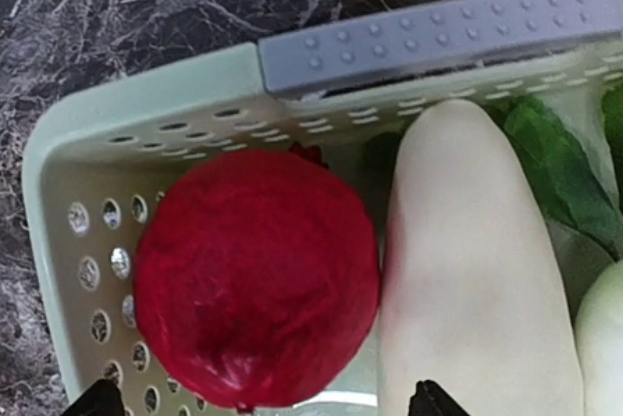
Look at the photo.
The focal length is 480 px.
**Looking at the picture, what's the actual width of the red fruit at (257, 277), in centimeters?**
I'd say 6.4 cm.

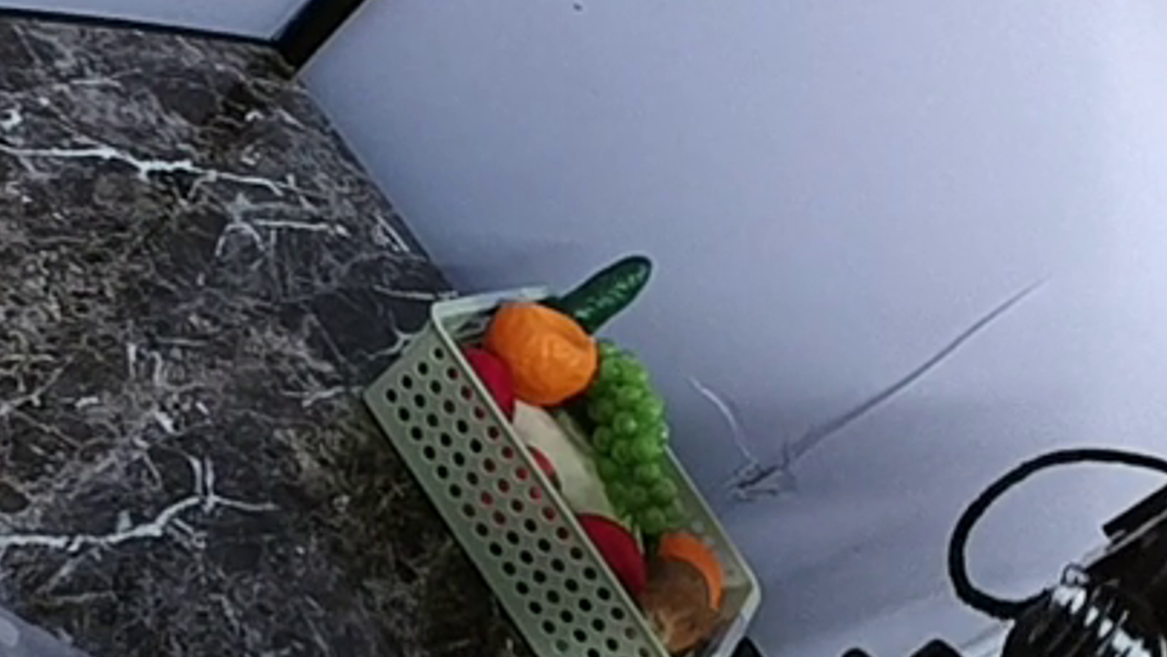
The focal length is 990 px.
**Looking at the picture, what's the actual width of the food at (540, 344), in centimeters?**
I'd say 8.1 cm.

